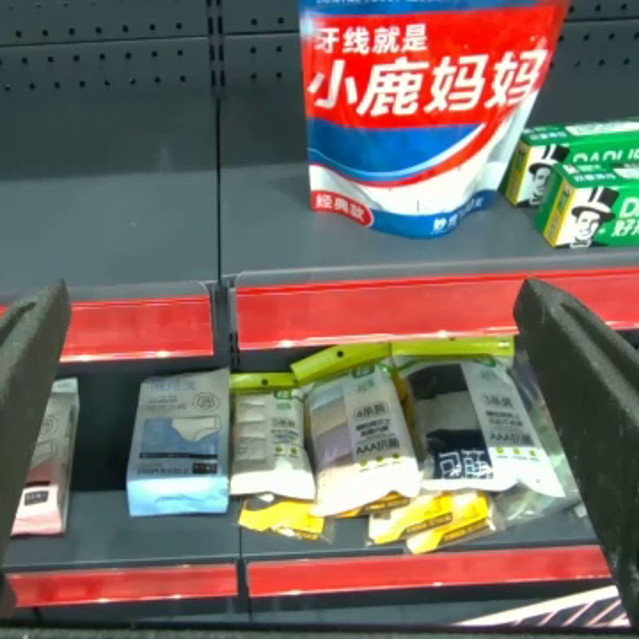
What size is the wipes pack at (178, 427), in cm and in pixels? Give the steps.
Physical size ≈ 18.0 cm
Endpoints: (177, 514), (179, 376)
Apparent size = sqrt((179 - 177)^2 + (514 - 376)^2) = 138 px
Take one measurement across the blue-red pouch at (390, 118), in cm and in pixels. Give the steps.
Physical size ≈ 13.0 cm
Endpoints: (307, 118), (526, 118)
Apparent size = 526 - 307 = 219 px
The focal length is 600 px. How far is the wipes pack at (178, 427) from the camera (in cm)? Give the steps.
Distance from the camera = focal length * physical size / apparent size = 600 * 18.0 / 138 = 78.3 cm
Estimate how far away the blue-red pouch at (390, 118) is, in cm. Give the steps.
Distance from the camera = focal length * physical size / apparent size = 600 * 13.0 / 219 = 35.6 cm
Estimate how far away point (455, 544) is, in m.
0.659
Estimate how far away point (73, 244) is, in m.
0.410
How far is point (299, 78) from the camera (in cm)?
58.3
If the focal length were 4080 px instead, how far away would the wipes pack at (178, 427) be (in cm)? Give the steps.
Distance from the camera = focal length * physical size / apparent size = 4080 * 18.0 / 138 = 532.2 cm
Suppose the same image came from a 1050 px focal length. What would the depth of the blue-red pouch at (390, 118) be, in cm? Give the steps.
Distance from the camera = focal length * physical size / apparent size = 1050 * 13.0 / 219 = 62.3 cm
